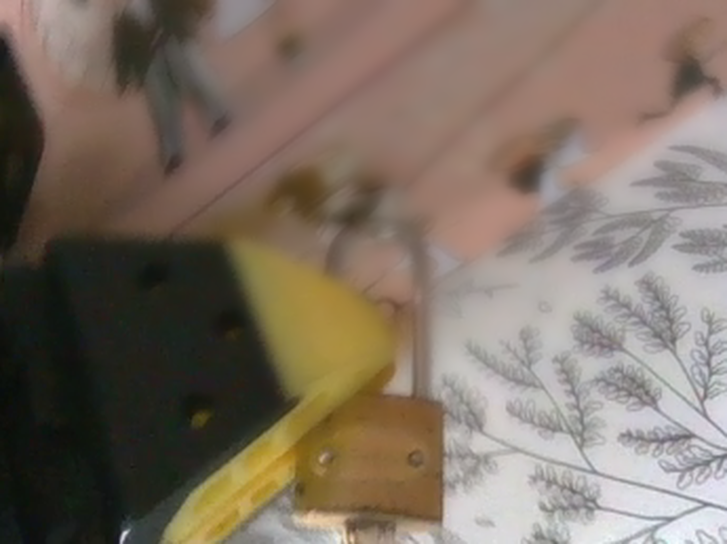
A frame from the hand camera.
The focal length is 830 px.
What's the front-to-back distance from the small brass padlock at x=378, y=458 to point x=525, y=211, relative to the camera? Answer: 7.4 centimetres
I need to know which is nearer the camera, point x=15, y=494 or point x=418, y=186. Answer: Point x=15, y=494
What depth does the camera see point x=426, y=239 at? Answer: 22.4 centimetres
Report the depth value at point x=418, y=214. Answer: 21.5 centimetres
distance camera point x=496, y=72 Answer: 18.2 centimetres
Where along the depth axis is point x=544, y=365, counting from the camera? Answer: 22.2 centimetres
